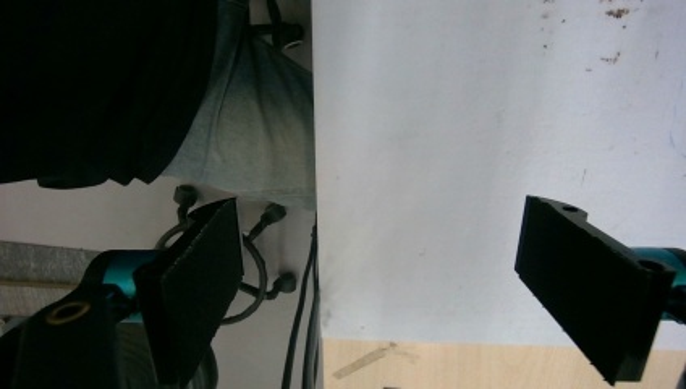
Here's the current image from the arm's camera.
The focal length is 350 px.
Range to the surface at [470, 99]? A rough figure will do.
11 inches
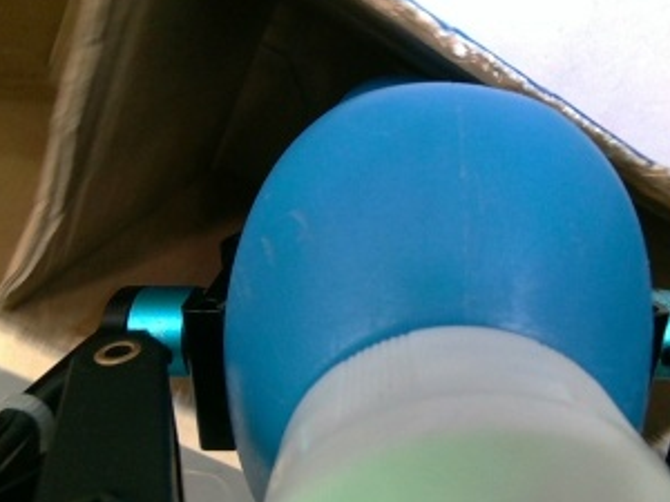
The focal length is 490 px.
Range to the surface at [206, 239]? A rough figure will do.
7 inches
